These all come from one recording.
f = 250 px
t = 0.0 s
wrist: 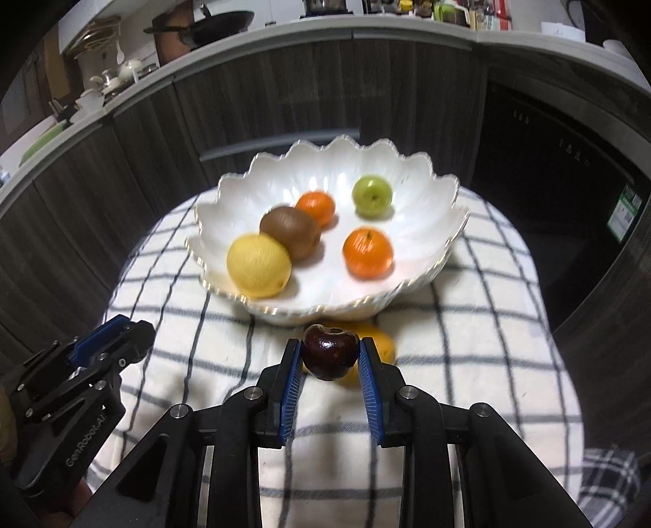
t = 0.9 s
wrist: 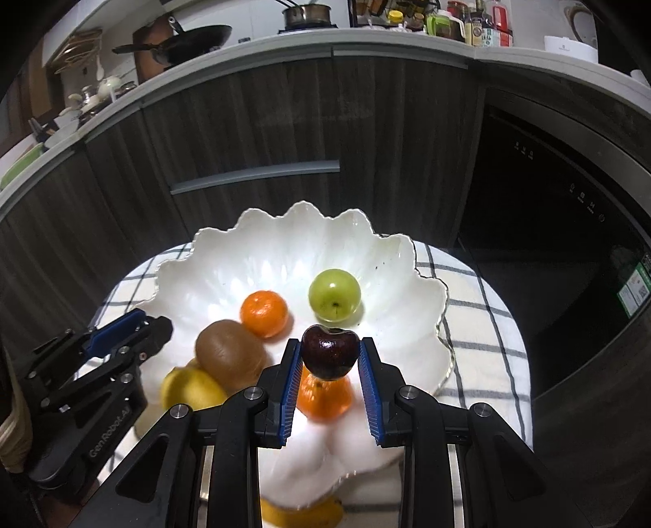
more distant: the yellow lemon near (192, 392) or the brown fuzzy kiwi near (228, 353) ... The brown fuzzy kiwi.
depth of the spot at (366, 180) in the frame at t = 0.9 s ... 70.2 centimetres.
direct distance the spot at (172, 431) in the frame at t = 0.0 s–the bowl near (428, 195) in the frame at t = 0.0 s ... 29.9 centimetres.
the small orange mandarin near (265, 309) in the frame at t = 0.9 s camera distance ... 21.8 centimetres.
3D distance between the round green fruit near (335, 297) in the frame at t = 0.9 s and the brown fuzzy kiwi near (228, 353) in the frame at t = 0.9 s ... 10.1 centimetres.
